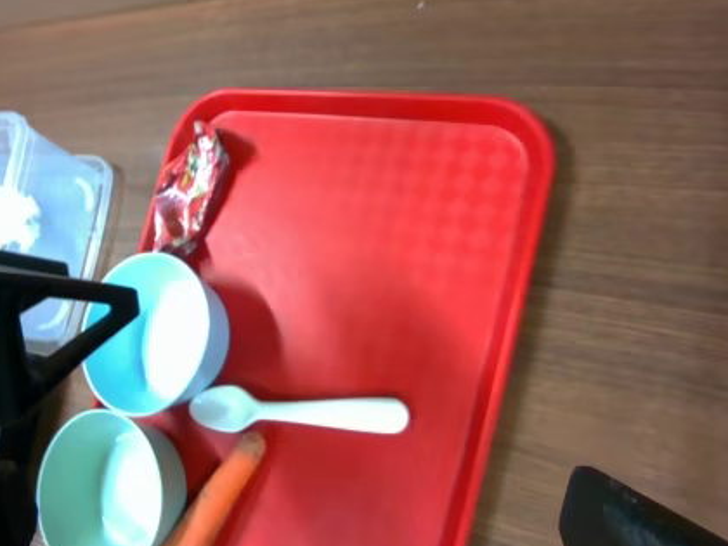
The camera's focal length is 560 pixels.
* **fingertip-to-red candy wrapper distance (centimeters):** 39.7
